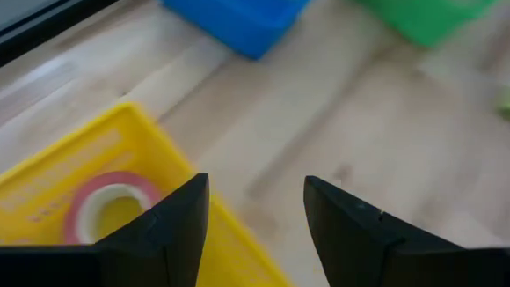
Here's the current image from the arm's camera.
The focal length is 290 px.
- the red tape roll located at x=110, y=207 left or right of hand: left
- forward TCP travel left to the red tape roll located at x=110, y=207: 3.2 inches
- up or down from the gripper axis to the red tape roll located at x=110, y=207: down
